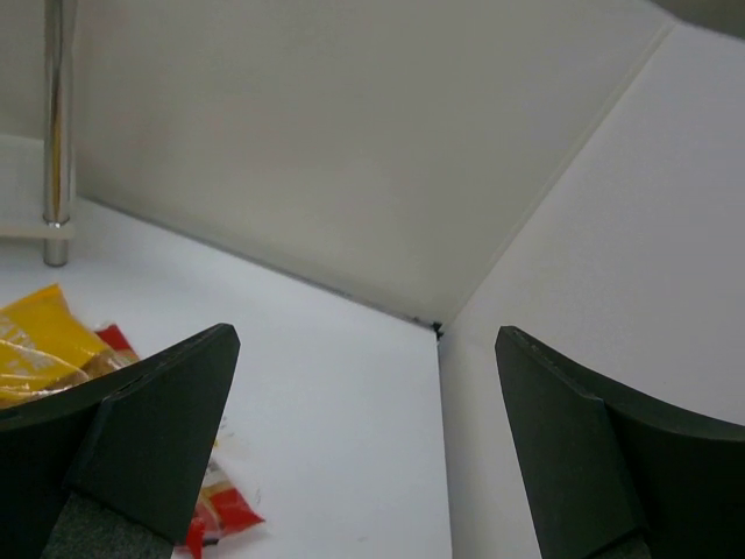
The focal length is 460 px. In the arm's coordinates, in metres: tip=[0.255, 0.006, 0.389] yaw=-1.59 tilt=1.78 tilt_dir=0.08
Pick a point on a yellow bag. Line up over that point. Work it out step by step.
Yellow bag: pixel (41, 342)
Spot straight below the gripper: below the picture
Offset right in the picture ~ -0.211 m
Offset up in the picture ~ 0.189 m
Picture right, in the arm's axes = (cos(yaw), sin(yaw)) = (cos(-1.59), sin(-1.59)) = (-0.019, -1.000)
Picture up, in the arm's axes = (-sin(yaw), cos(yaw)) = (1.000, -0.019)
Move = offset right * picture right + offset up * picture up = -0.211 * (-0.019, -1.000) + 0.189 * (1.000, -0.019) = (0.193, 0.207) m
Goal = tip + move = (0.255, 0.006) + (0.193, 0.207) = (0.448, 0.213) m
Distance to move = sqrt(0.193**2 + 0.207**2) = 0.283 m
Lined up already (within 0.02 m)? 0.283 >= 0.02, so no
